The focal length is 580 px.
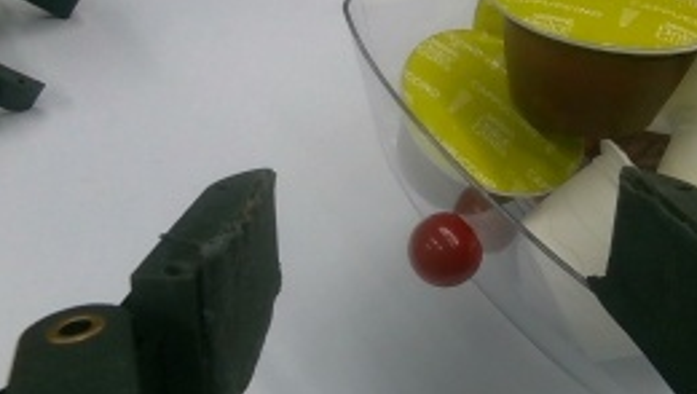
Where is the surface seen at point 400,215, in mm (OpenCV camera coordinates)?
(26, 9, 285)

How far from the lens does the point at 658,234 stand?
0.083m

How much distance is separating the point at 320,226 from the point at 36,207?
0.139m

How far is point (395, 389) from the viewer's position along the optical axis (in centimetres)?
23.7

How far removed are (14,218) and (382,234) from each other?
0.580ft

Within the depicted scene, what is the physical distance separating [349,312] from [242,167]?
9.9 centimetres

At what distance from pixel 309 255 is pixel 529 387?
111 mm

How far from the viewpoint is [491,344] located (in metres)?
0.246

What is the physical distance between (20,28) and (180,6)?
0.099 metres

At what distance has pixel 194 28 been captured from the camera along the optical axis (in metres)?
0.373

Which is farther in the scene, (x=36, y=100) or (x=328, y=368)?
(x=36, y=100)

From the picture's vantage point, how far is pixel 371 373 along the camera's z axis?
0.792 feet

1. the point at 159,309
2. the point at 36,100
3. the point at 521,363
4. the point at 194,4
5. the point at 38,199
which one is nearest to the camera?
the point at 159,309

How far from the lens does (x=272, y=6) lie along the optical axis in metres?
0.384

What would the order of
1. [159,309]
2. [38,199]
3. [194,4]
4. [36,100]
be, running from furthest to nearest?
[194,4] → [36,100] → [38,199] → [159,309]

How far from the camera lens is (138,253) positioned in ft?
0.912

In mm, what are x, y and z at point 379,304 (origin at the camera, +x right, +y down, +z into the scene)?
(14, 47, 259)

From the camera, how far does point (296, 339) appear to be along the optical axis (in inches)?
9.89

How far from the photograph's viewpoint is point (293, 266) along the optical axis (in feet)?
0.889

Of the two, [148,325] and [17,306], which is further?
[17,306]

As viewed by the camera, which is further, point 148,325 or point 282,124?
point 282,124

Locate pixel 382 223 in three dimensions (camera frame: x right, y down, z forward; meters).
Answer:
(0.017, 0.013, 0.282)

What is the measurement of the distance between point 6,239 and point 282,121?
0.470 ft
